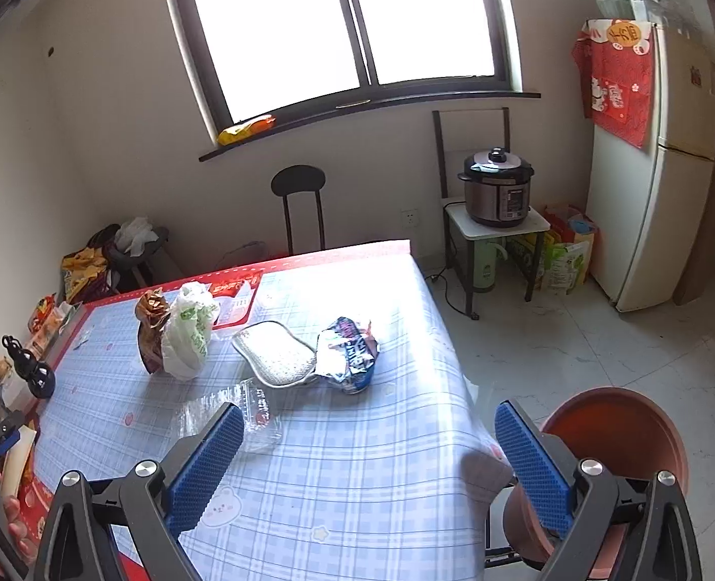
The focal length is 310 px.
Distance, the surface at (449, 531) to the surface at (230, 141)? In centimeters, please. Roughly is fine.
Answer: 146 cm
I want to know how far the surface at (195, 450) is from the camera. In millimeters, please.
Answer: 75 mm
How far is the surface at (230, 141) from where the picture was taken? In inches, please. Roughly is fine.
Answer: 47 in
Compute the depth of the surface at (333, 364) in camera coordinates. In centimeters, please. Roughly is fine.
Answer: 40 cm
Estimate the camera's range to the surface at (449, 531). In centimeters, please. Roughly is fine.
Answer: 20 cm
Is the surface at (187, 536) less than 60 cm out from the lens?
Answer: Yes
